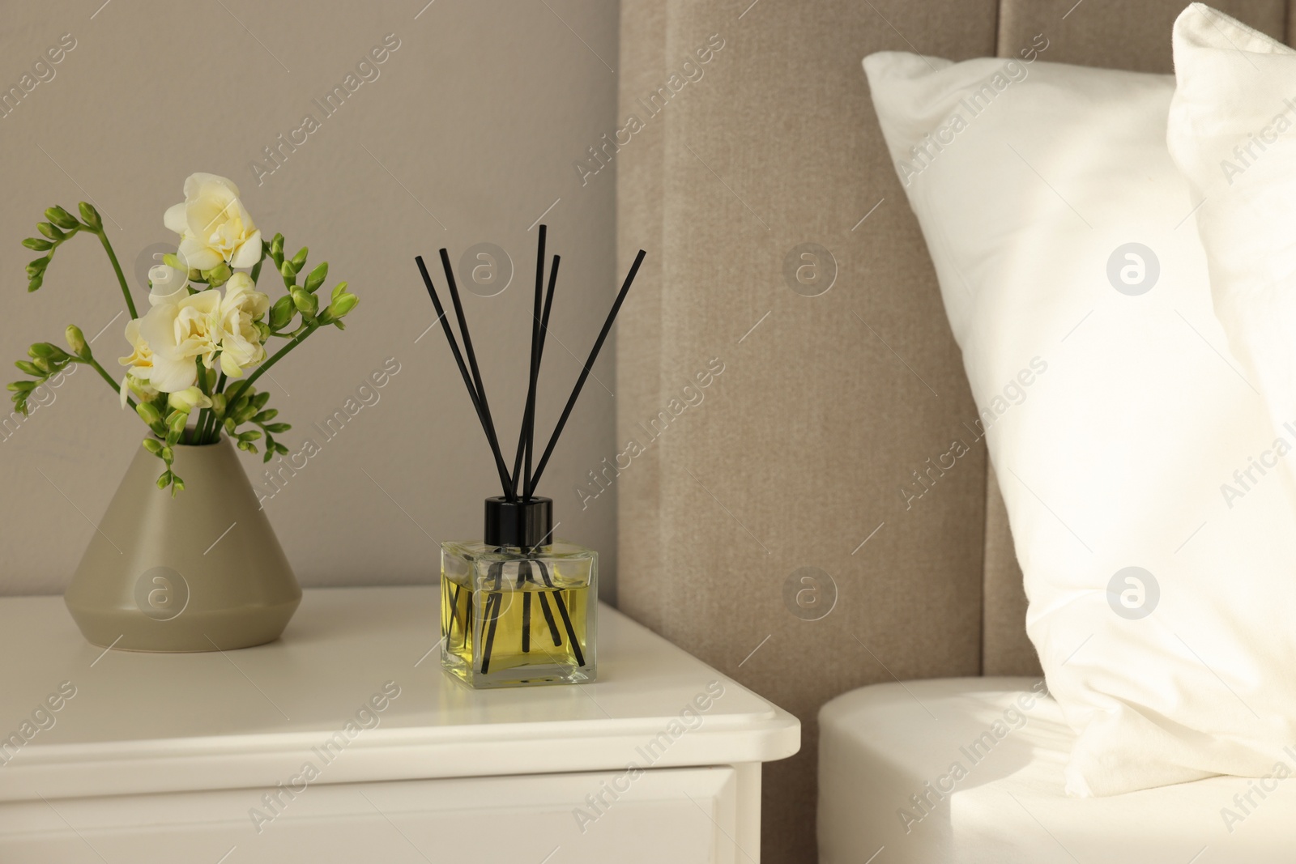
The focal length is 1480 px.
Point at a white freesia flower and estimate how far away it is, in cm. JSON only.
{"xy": [241, 325], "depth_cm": 64.9}
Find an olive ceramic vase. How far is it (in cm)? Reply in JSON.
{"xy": [183, 563], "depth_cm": 66.4}
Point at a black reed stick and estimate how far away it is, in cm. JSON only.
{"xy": [535, 373], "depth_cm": 65.9}
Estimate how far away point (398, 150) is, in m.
0.859
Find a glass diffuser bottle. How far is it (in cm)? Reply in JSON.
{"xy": [516, 552], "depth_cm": 63.8}
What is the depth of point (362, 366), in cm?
85.8
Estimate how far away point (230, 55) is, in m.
0.831
